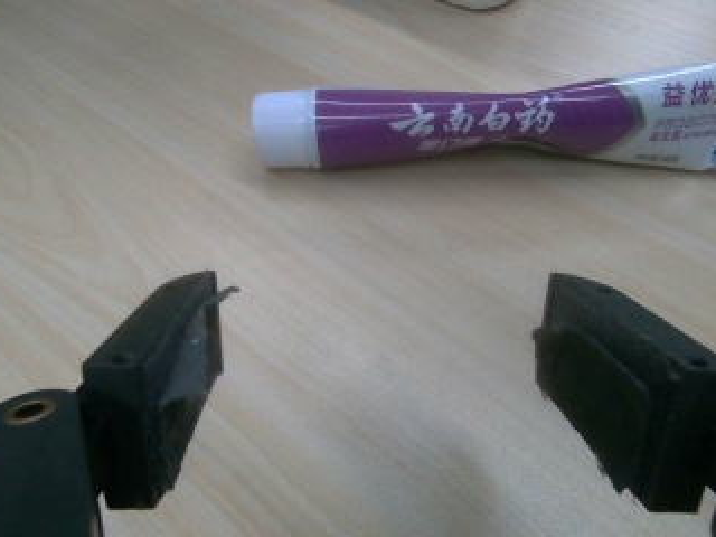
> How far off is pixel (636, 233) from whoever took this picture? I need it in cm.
17.4
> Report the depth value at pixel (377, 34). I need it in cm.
24.1
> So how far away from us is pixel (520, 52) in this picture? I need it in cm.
23.4
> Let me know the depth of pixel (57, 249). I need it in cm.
16.5
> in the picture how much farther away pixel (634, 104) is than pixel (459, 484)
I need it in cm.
3.8
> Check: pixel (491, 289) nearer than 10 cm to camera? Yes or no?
no
